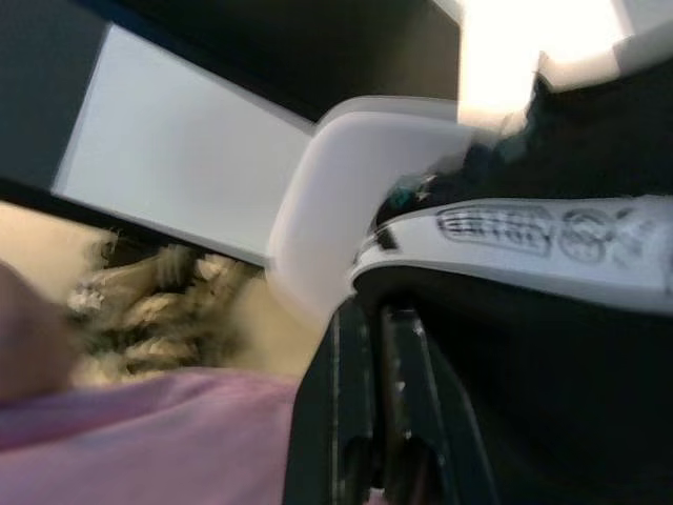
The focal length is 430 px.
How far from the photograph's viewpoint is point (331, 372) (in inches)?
3.05

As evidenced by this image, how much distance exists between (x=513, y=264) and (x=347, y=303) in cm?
3.7

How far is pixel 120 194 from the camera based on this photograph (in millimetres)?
824

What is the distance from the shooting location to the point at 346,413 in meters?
0.070

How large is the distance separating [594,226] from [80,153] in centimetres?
88.2

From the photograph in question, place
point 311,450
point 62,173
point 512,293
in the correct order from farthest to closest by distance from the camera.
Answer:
point 62,173 → point 512,293 → point 311,450

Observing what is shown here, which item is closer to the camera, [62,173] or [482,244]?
[482,244]

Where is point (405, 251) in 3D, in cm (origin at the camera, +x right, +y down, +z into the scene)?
(1.7, 0.0, 10.9)

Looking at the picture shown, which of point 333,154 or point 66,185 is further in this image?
point 66,185

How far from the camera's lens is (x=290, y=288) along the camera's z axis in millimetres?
502

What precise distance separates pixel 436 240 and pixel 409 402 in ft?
0.163

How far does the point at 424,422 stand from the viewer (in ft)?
0.226

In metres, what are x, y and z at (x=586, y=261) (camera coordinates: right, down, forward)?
(0.050, 0.002, 0.086)

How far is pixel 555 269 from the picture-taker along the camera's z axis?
8.7 centimetres

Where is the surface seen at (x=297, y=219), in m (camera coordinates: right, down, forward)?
(-0.050, -0.040, 0.521)

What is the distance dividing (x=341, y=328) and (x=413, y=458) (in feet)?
0.092

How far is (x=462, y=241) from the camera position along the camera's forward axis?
107 millimetres

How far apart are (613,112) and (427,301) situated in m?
0.160

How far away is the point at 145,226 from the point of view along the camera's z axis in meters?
0.857

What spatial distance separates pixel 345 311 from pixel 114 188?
2.807 ft

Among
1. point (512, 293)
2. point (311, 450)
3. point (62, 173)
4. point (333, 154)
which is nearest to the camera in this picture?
point (311, 450)

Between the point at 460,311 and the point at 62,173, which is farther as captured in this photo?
the point at 62,173

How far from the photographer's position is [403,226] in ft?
0.382
